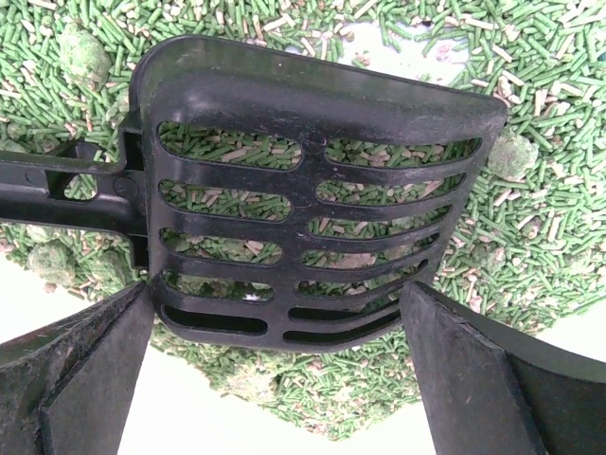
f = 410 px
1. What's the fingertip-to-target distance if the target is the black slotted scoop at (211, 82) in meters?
0.079 m.
